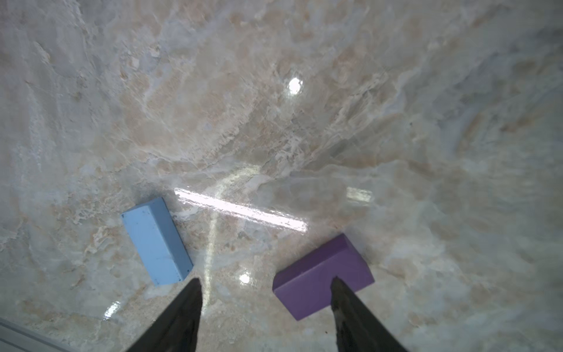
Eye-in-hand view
The blue brick at (158, 240) sits 145 millimeters from the camera.
The sideways correction needed to align the end effector with the loose purple brick at (320, 274) is 33 millimeters right.
The fingertips would draw level with the loose purple brick at (320, 274) after a forward move of 26 millimeters.
Relative to the jaws, the side-to-side position of the blue brick at (158, 240) is 82 millimeters left.
